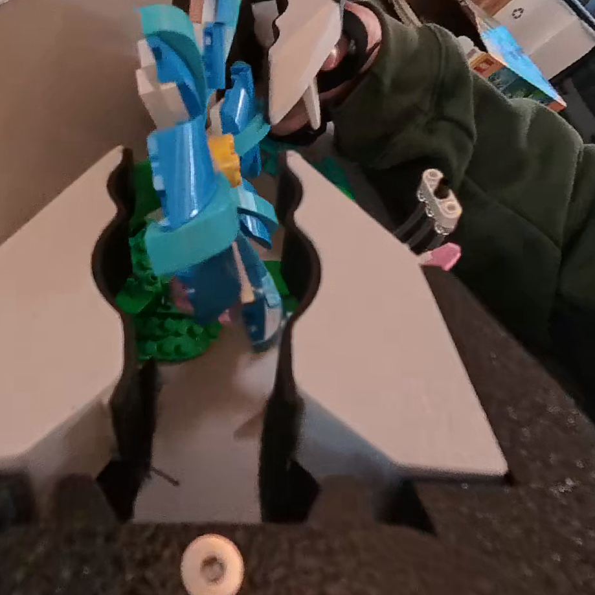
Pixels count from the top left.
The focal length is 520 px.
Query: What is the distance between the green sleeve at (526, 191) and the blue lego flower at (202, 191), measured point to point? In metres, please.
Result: 0.333 m
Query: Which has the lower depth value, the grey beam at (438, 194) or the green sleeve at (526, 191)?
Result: the grey beam
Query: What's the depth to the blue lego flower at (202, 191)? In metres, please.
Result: 0.095 m
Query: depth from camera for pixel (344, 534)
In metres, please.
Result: 0.059 m
